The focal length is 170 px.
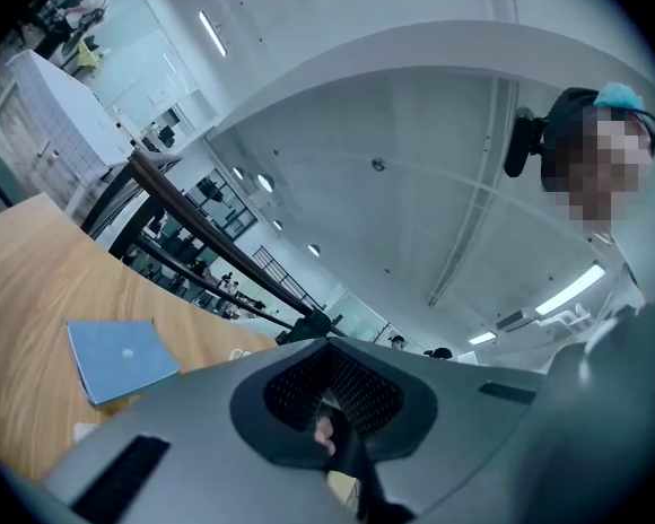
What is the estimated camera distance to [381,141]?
7.115 feet

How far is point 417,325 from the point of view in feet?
15.913

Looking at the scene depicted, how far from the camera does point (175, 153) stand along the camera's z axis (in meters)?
2.662

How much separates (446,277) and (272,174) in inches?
216.10

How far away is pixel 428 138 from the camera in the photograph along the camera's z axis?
1.689 m

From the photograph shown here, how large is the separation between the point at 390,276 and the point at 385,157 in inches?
146.79

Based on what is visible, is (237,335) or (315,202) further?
(315,202)

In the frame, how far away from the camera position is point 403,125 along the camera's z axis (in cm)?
176.9

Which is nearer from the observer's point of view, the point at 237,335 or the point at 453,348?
the point at 237,335

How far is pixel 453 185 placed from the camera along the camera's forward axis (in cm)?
192.7

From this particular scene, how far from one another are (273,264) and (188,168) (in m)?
4.647

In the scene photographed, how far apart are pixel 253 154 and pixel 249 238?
3162mm

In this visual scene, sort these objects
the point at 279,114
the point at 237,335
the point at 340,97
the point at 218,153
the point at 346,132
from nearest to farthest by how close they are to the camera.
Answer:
the point at 237,335 < the point at 340,97 < the point at 346,132 < the point at 279,114 < the point at 218,153

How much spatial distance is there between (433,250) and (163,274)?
621.4 centimetres

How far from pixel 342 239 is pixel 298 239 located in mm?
2094

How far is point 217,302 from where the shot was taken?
469.8 centimetres

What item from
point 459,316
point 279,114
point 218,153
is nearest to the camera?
point 279,114

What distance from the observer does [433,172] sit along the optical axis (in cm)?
199.0

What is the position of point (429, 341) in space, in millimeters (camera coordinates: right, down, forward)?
(3177, 2488, 4640)

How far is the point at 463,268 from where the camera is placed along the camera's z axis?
2.876 m

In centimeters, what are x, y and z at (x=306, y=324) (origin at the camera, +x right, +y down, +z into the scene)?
(-16.4, 50.0, 131.1)

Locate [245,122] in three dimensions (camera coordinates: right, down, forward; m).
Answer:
(-2.183, -3.756, 3.519)

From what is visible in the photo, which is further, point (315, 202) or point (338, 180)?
point (315, 202)
